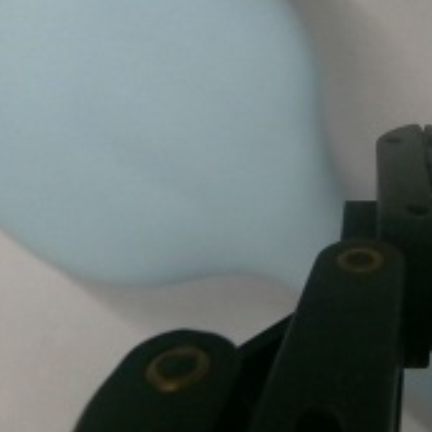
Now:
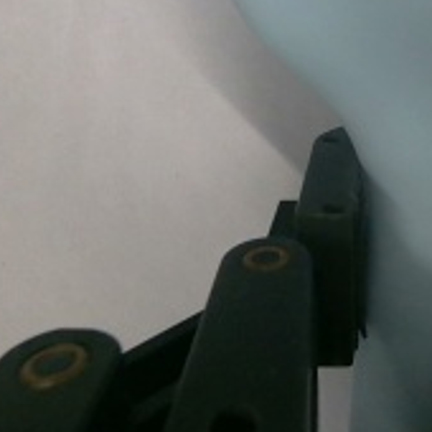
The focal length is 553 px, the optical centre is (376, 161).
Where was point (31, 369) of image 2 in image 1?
on the gripper
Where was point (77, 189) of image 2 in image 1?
out of view
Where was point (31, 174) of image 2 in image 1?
out of view
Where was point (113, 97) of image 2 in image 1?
out of view
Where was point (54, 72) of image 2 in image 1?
out of view
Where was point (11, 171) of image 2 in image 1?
out of view
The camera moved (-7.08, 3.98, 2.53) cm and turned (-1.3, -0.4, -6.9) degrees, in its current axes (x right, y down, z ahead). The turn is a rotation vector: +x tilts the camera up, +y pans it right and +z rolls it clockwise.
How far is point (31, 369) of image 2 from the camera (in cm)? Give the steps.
In image 1: it moves with the camera, so can't triangulate
Depth by eye ≈ 5.6 cm
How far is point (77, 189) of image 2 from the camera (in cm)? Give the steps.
In image 1: out of view, so can't triangulate
Depth by eye ≈ 11.4 cm
